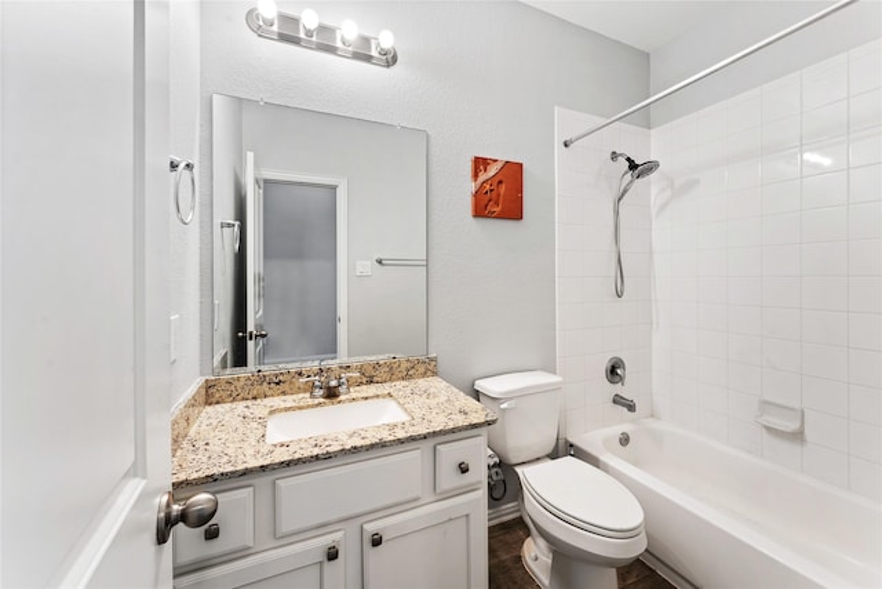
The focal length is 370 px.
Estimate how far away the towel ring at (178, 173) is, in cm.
100.6
